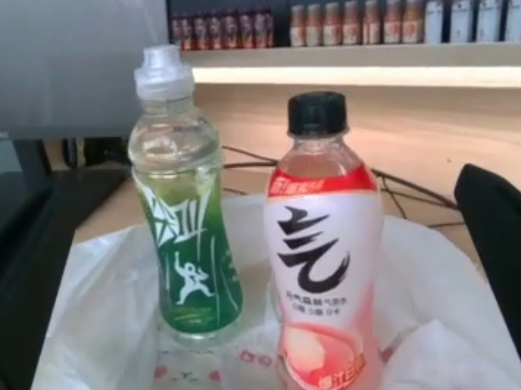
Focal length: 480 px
Operator: Which would be the incorrect pick if the instruction was 'take the one on the right in this view', the black cap at (317, 106) or the green-labelled bottle at (175, 155)?
Robot: The green-labelled bottle.
Operator: Starting at the green-labelled bottle at (175, 155) in the picture, which horizontal direction leads toward the black cap at (317, 106), right or left?
Robot: Right.
